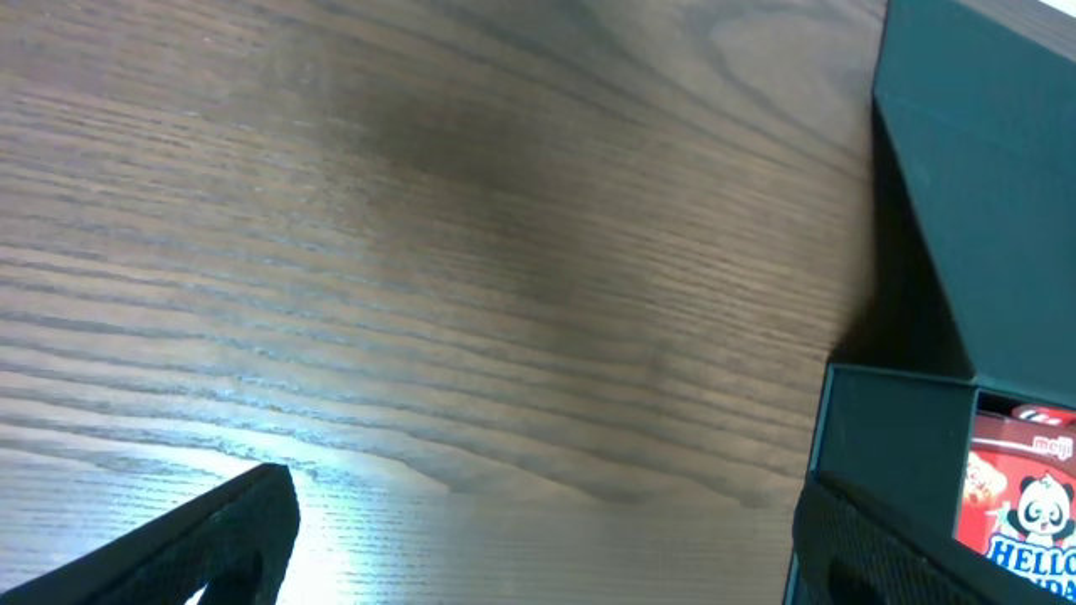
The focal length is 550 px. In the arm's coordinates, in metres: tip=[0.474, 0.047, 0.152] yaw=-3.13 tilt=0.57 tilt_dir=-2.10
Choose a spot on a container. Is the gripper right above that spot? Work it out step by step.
Container: at (974, 200)
Going straight down, the gripper lands at: (428, 385)
Error right in the image ~ 0.297 m
Error up in the image ~ 0.099 m
Image right, in the arm's axes = (cos(yaw), sin(yaw)) = (cos(-3.13), sin(-3.13)) = (-1.000, -0.012)
Image up, in the arm's axes = (-sin(yaw), cos(yaw)) = (0.012, -1.000)
Move = error right * image right + error up * image up = 0.297 * (-1.000, -0.012) + 0.099 * (0.012, -1.000) = (-0.296, -0.103) m
Goal = tip + move = (0.474, 0.047) + (-0.296, -0.103) = (0.178, -0.056) m
Distance to move = sqrt((-0.296)**2 + (-0.103)**2) = 0.313 m
Lined up (within 0.02 m)? 0.313 >= 0.02, so no
